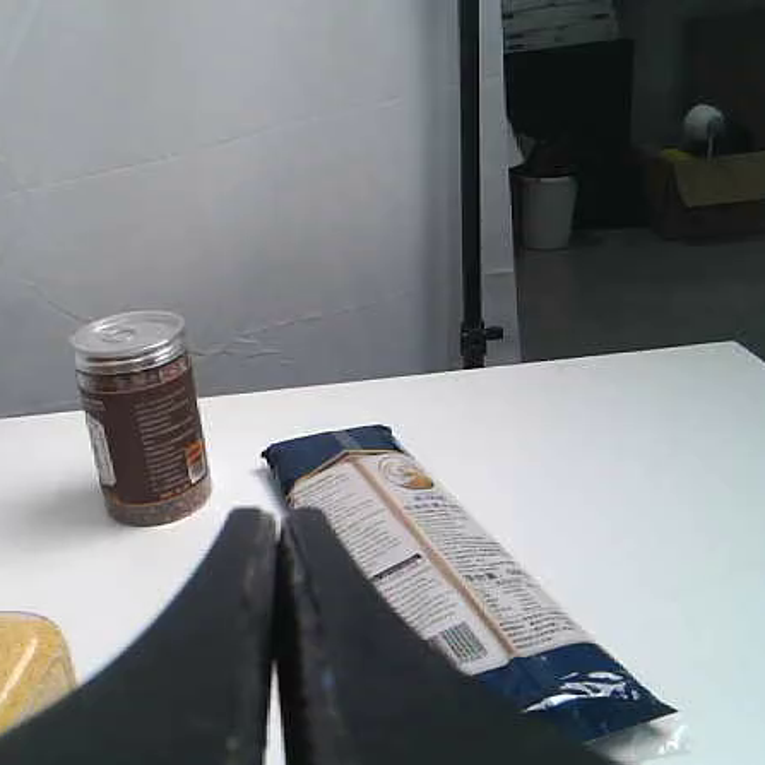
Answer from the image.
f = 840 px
The estimated depth of the dark-filled jar near 136,380 from the camera is 19.9 inches.
Width-wise, the dark-filled jar near 136,380 comes in at 2.7 inches.
The true length of the dark-filled jar near 136,380, not its pixel size, is 5.4 inches.
